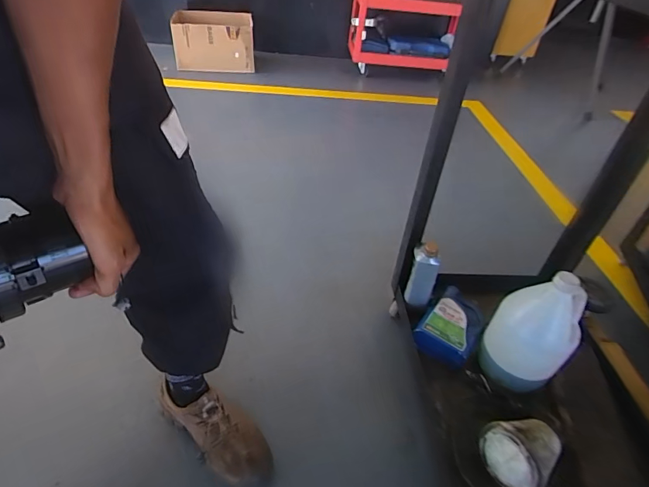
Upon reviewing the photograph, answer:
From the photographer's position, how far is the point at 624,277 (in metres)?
1.45

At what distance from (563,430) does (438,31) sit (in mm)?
2235

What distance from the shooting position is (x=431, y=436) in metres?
0.84

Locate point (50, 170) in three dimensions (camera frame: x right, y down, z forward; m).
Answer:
(-0.264, -0.070, 0.387)

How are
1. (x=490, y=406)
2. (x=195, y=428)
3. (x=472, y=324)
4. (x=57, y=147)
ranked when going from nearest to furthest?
(x=57, y=147) → (x=195, y=428) → (x=490, y=406) → (x=472, y=324)

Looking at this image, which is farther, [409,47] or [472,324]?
[409,47]

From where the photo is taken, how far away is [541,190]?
1.70 meters

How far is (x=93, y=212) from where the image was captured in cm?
38.5

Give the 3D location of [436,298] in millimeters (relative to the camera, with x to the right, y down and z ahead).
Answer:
(296, 144, 1056)

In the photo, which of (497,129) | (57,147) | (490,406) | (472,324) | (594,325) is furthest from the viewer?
(497,129)

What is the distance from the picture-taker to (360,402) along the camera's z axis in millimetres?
937

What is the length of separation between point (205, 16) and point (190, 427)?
6.992ft

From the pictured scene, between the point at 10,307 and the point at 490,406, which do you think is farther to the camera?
the point at 490,406

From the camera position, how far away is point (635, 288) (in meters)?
1.36

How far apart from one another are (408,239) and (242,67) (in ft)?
5.85

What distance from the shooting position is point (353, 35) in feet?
7.59

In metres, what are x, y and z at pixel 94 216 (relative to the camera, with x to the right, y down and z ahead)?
(-0.221, -0.026, 0.385)

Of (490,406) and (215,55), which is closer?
(490,406)

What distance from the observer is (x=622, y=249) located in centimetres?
150.6

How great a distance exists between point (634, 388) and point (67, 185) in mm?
1218

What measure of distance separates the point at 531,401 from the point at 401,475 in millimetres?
365

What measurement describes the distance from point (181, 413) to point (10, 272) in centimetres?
52.6

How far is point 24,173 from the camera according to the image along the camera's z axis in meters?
0.37
